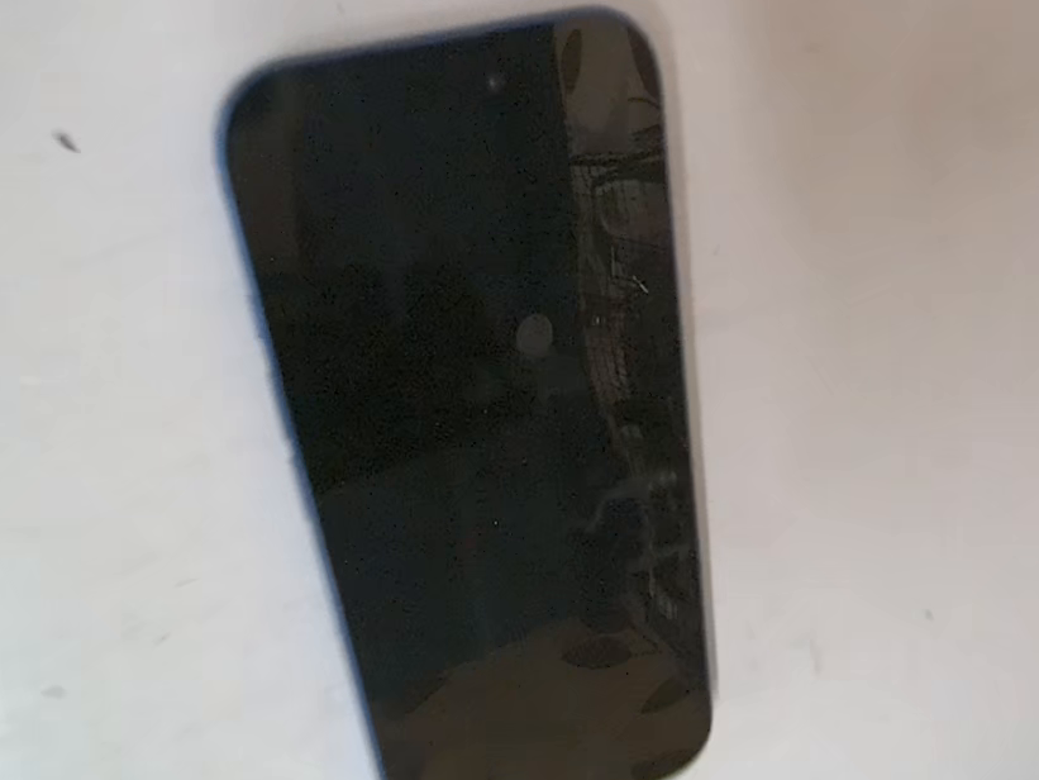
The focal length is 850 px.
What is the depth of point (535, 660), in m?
0.165
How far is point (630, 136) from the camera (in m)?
0.143
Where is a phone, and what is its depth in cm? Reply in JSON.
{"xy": [446, 172], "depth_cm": 13.5}
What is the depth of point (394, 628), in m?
0.153
